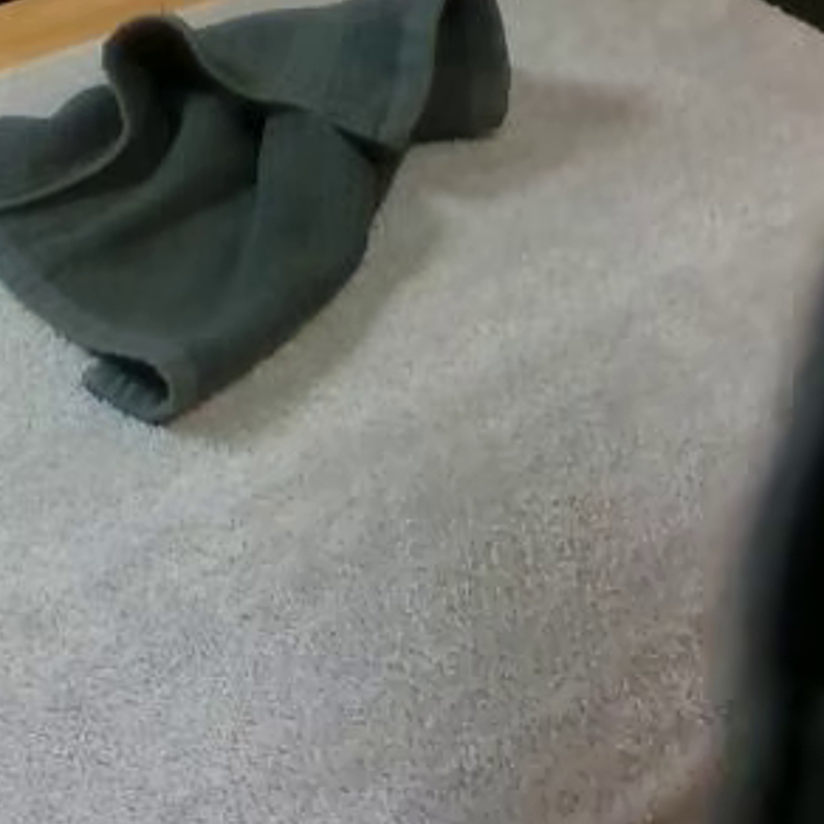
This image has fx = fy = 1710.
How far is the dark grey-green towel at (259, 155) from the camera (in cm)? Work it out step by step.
Real span ≈ 22.5 cm
Edges: (19, 298), (497, 15)
Span in the image = √((497 − 19)² + (298 − 15)²) = 555 px
Distance from the camera = focal length × real span / span in the image = 1710 × 22.5 / 555 = 69.3 cm
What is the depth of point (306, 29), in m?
0.709
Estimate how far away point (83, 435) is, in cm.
57.4
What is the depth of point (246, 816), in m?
0.467
